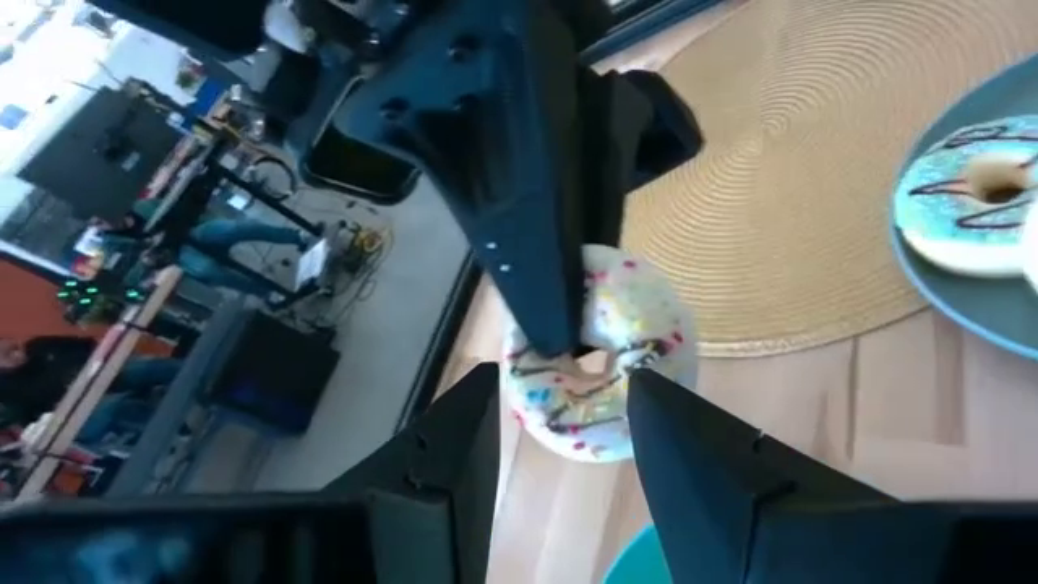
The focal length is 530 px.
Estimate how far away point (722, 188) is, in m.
0.462
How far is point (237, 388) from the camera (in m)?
2.529
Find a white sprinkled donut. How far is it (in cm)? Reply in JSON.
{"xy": [571, 407], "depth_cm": 12.2}
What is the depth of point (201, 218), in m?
2.902
